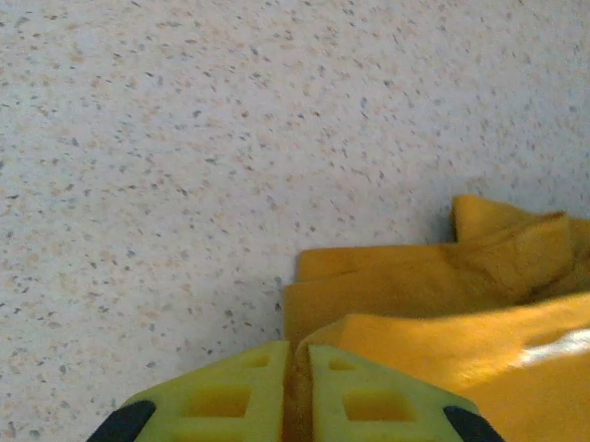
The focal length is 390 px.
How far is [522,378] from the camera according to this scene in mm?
153

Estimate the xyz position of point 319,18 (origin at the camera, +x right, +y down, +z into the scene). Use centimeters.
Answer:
(1.3, -11.1, 21.2)

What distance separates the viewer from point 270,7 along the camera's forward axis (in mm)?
210

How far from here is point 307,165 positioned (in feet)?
0.637

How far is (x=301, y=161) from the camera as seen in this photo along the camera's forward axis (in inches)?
7.65

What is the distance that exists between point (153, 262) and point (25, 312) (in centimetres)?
5.6

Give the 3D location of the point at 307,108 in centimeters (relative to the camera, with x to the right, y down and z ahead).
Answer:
(0.6, -5.8, 20.0)

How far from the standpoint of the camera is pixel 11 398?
15.9 cm

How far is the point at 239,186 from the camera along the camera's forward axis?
0.616 ft

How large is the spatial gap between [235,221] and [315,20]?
11.9 cm

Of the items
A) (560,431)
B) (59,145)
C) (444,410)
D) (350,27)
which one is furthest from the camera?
(350,27)

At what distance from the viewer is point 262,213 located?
0.187 m

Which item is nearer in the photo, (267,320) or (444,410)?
(444,410)

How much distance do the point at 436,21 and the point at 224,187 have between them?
155mm

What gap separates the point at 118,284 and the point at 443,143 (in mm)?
174

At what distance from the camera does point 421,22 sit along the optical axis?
0.220 m

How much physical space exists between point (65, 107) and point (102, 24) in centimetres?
4.8

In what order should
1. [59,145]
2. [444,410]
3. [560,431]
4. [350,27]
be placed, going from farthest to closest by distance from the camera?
[350,27] > [59,145] > [560,431] > [444,410]

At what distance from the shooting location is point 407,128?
205mm

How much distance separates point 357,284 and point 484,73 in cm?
14.3

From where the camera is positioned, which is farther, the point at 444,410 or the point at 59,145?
the point at 59,145

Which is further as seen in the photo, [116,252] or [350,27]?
[350,27]

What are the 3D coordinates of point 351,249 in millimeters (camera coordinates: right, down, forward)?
(27, 13, 185)
